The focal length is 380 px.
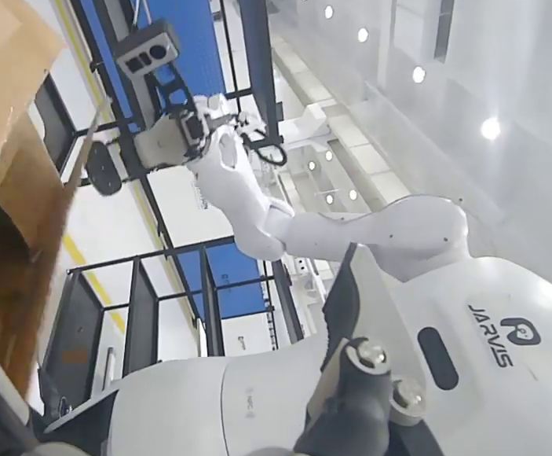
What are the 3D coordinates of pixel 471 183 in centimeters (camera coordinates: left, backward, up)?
(-226.3, -516.9, 52.6)

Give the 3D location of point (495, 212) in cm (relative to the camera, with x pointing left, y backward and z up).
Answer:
(-247.3, -506.4, 17.6)

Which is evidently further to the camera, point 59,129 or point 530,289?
point 59,129

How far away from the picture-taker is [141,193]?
11.125ft

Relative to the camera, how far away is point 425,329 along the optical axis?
465mm

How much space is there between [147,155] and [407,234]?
0.384 metres

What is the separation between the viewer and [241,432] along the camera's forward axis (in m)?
0.475

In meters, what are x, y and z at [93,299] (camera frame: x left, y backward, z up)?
(0.977, -1.888, -0.398)

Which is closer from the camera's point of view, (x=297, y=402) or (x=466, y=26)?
(x=297, y=402)

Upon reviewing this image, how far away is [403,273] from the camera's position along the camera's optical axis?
604 mm

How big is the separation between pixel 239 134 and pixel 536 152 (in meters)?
4.940

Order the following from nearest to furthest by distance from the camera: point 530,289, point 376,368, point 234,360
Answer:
point 376,368 < point 530,289 < point 234,360

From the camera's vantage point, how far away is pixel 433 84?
522.9 cm

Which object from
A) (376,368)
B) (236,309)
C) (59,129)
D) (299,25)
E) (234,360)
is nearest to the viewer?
(376,368)

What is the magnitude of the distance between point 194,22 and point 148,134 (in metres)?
2.795

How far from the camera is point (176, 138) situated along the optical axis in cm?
38.5

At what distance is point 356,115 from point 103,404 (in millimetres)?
5891

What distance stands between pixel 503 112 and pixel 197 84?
3466 mm

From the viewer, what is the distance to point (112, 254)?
8.205 ft

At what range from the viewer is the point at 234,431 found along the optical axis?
0.479 meters

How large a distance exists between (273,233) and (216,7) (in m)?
2.740

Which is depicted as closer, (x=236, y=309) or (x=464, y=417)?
(x=464, y=417)

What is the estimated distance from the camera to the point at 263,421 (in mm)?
479
